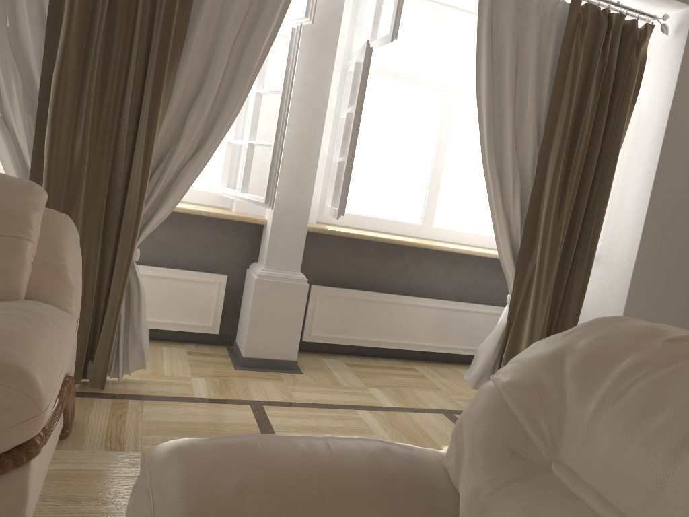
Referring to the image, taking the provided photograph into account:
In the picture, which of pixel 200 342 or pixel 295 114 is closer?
pixel 295 114

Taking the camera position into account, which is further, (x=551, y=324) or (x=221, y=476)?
(x=551, y=324)

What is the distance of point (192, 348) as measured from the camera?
3417 millimetres

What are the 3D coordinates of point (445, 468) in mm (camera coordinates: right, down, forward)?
(197, 409, 1166)

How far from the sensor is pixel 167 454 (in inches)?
41.4

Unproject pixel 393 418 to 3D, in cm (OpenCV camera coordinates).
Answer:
(24, 77, 288)

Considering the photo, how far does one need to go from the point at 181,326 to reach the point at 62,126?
1.38m

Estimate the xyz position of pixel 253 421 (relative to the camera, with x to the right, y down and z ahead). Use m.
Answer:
(-0.39, 0.70, 2.56)

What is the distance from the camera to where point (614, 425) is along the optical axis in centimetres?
89

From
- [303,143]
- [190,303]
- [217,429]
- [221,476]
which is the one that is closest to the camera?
[221,476]

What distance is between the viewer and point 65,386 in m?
1.74

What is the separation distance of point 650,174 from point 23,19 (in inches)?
124

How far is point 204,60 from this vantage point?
2.67m

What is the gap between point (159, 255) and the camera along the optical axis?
3.40 m

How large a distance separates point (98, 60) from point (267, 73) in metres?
1.15

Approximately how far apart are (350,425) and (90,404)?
1.11 meters

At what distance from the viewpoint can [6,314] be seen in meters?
1.58

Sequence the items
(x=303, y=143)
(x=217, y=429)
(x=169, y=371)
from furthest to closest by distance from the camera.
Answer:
(x=303, y=143)
(x=169, y=371)
(x=217, y=429)

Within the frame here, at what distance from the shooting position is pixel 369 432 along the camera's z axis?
266 cm

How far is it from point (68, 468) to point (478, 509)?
4.95 feet

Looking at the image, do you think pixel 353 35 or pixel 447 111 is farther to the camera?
pixel 447 111

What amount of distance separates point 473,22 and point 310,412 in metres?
2.69

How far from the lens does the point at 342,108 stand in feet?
12.0
